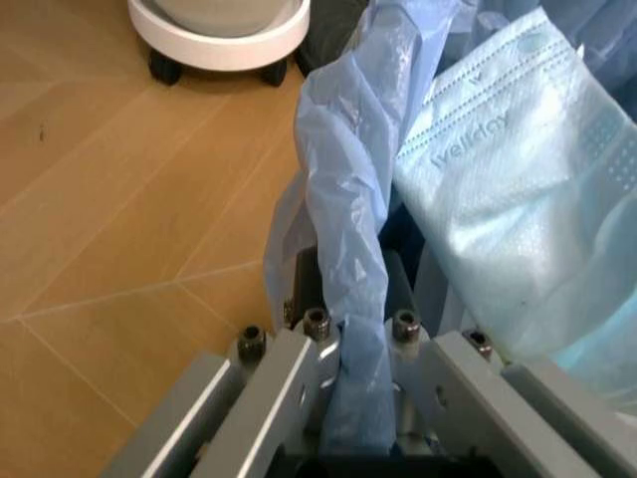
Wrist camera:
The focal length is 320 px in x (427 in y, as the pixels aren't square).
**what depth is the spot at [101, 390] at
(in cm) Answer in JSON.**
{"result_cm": 40.7}

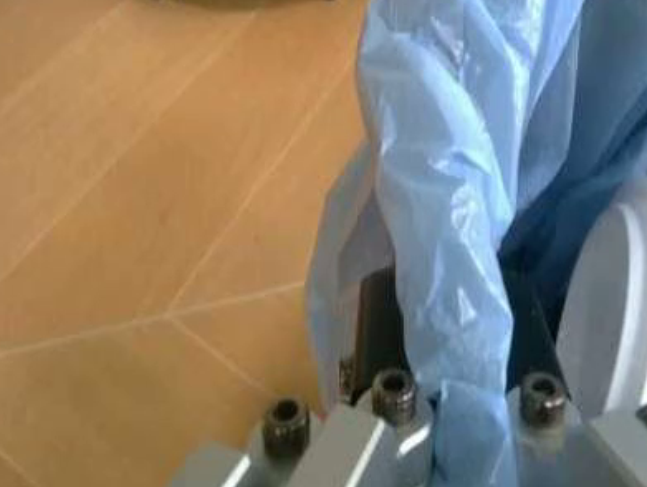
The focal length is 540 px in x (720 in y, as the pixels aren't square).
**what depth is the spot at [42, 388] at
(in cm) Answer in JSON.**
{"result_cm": 48.4}

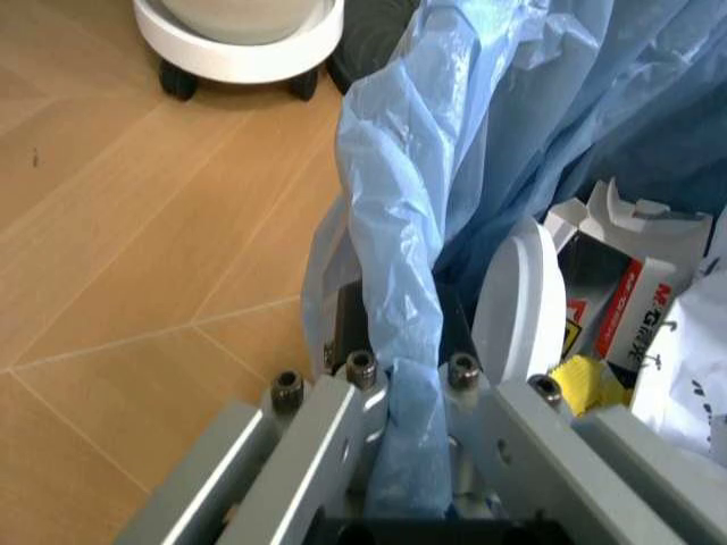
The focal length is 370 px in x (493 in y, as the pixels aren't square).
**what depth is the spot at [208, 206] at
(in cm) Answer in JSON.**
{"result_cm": 57.6}

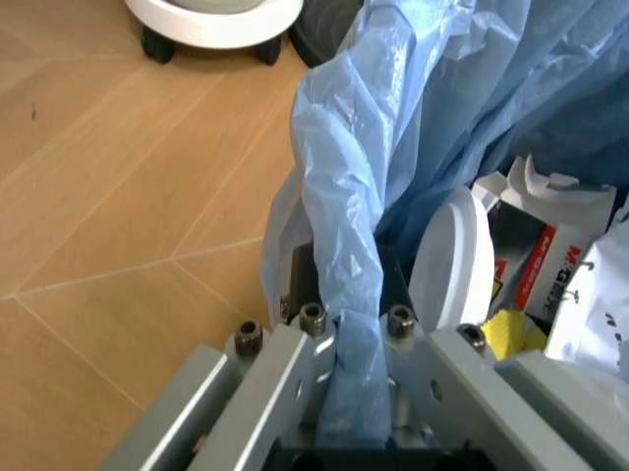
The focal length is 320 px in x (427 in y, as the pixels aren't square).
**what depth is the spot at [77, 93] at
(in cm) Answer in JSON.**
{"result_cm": 60.1}

